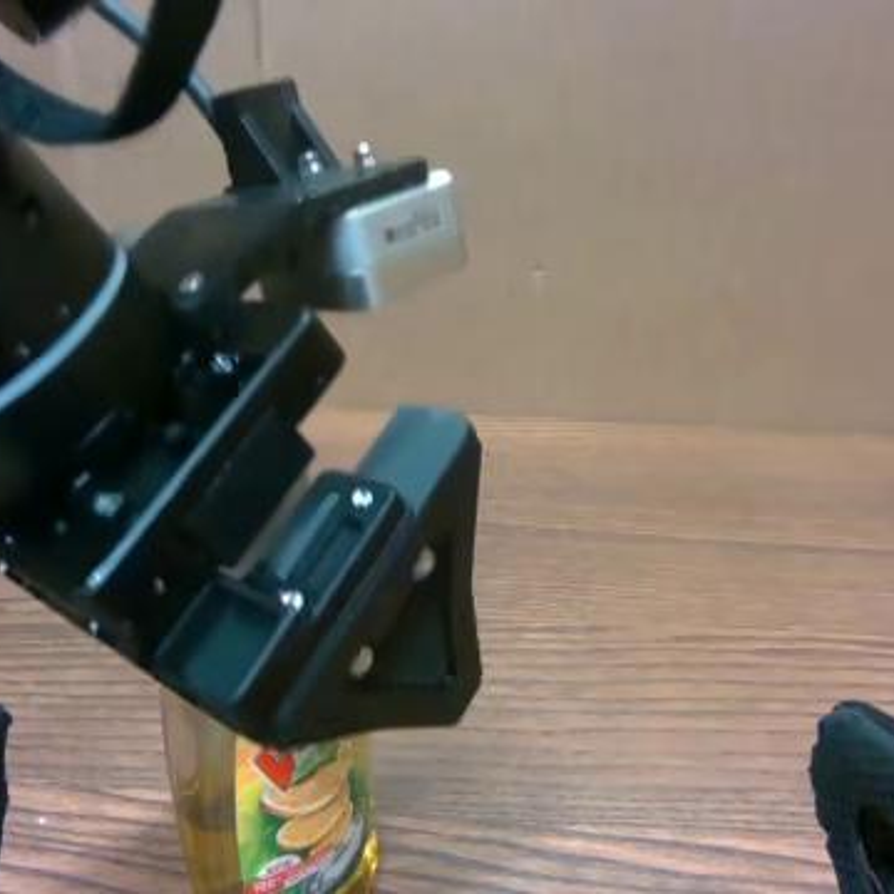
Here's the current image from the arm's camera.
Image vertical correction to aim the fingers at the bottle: down
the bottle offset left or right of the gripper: left 44mm
